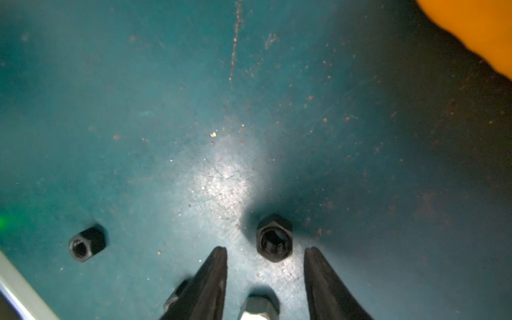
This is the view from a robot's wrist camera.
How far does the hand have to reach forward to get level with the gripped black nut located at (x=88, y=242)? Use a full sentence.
The gripped black nut located at (x=88, y=242) lies ahead of the gripper tips, along the gripper axis, by 2.1 centimeters.
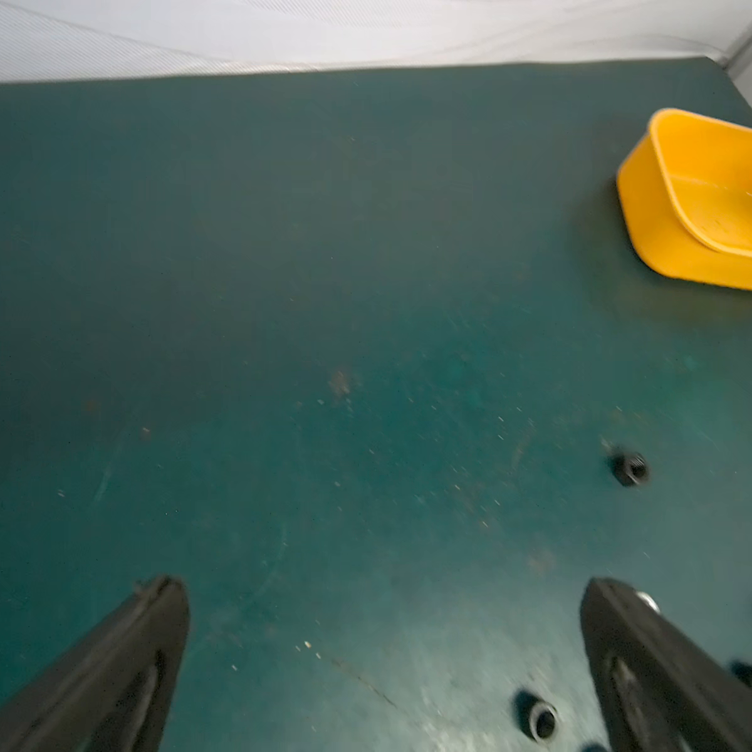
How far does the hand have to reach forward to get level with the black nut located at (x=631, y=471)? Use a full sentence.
The black nut located at (x=631, y=471) lies ahead of the gripper tips, along the gripper axis, by 20.2 centimeters.
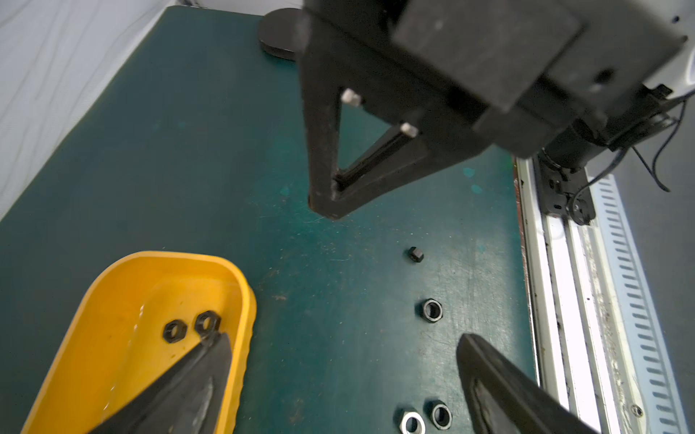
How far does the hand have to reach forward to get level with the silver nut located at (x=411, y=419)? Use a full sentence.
The silver nut located at (x=411, y=419) lies ahead of the gripper tips, along the gripper axis, by 7.1 centimeters.
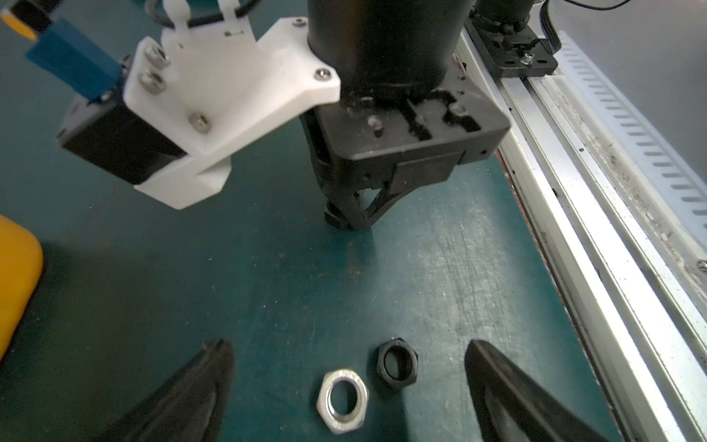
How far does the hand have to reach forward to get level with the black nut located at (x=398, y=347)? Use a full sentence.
The black nut located at (x=398, y=347) lies ahead of the gripper tips, along the gripper axis, by 2.6 centimeters.
